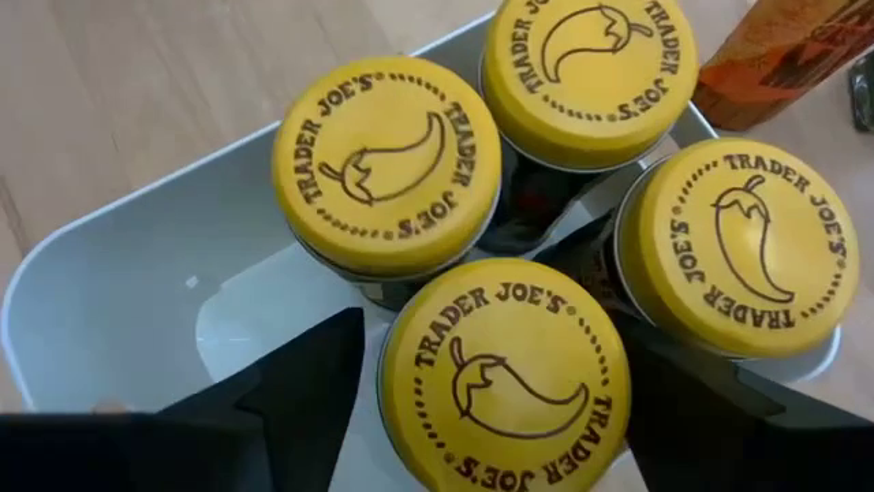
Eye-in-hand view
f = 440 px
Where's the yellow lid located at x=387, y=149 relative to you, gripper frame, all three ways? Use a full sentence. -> The arm brings its fingertips to the yellow lid located at x=387, y=149 by translating the gripper 2.1 centimetres left, 4.3 centimetres up and 0.3 centimetres back.
